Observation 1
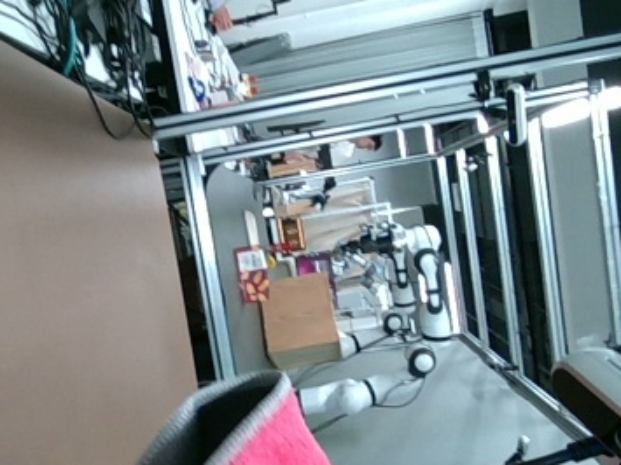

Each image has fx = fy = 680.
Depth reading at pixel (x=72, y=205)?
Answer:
About 89.1 cm.
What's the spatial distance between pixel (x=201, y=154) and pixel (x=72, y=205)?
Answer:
About 131.9 cm.
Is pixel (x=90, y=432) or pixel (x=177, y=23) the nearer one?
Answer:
Pixel (x=90, y=432).
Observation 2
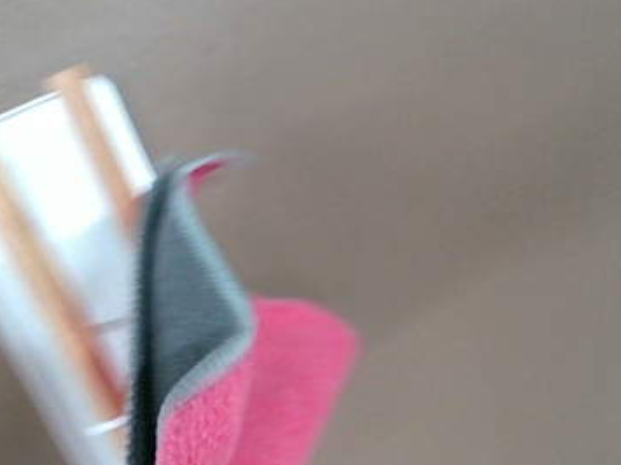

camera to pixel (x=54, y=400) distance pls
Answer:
About 35.1 cm.
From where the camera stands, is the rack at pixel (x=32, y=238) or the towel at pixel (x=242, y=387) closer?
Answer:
The towel.
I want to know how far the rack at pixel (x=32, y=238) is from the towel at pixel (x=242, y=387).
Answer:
About 17.3 cm.
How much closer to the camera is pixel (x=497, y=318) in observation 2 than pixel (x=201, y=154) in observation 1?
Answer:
172.3 cm.
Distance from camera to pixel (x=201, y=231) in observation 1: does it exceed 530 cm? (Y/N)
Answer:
N.
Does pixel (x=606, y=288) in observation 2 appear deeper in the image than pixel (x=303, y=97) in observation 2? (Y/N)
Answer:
Y.
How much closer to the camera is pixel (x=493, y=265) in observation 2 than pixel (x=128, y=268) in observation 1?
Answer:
64.1 cm.
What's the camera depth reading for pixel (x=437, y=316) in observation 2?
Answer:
About 45.0 cm.
